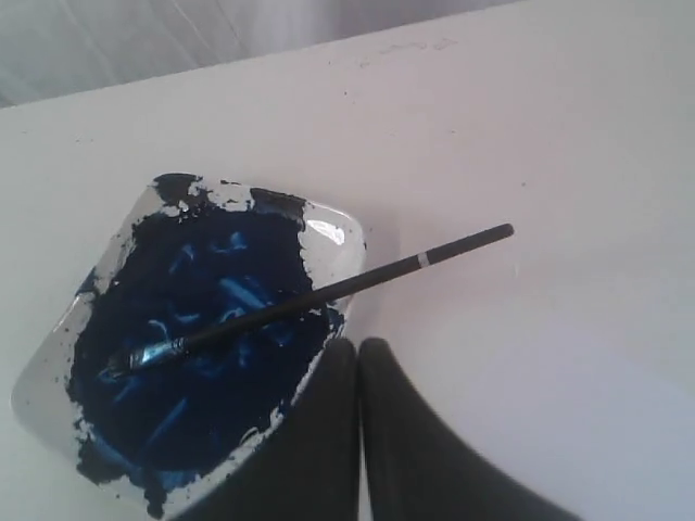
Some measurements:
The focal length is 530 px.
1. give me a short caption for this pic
black-handled brush resting in a paint-covered tray
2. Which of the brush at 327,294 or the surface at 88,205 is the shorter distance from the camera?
The brush at 327,294
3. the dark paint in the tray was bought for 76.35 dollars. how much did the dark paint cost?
the dark paint cost 76.35 dollars.
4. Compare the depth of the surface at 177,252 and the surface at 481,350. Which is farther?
The surface at 177,252
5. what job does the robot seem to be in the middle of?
it seems to be about to pick up the brush for some painting.
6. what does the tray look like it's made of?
it looks like shiny white plastic, though it could be a glazed material.
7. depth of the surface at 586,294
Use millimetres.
Approximately 332 mm
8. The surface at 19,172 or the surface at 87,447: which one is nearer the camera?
The surface at 87,447
